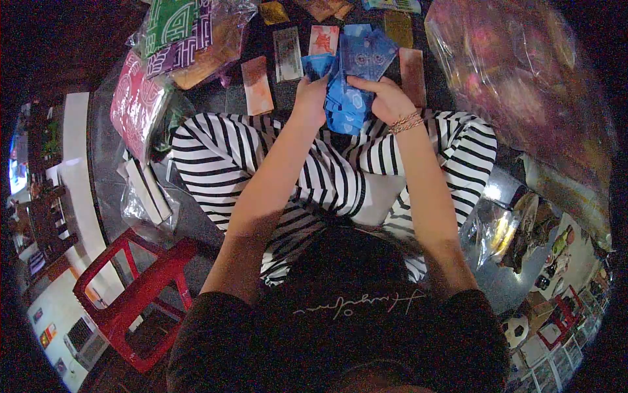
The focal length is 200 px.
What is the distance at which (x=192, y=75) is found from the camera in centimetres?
33.1

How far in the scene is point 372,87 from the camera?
0.939 ft

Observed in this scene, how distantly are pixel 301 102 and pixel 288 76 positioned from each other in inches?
6.89

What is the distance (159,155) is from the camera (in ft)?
1.715

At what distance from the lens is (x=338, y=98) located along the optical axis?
0.302 meters

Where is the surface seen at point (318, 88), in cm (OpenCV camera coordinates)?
(0.4, -18.7, 29.4)

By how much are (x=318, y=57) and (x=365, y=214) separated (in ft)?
1.004

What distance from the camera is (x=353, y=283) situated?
13.89 inches

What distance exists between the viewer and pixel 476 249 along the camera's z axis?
0.337m

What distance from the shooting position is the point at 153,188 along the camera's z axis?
0.545 meters

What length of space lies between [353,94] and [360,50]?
0.089 m

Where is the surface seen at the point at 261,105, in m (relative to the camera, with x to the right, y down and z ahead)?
(-0.134, -0.232, 0.434)

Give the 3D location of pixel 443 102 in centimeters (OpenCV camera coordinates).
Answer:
(31.8, -24.9, 38.5)

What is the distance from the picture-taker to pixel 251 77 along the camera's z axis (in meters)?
0.408

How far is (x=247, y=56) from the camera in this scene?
387 mm
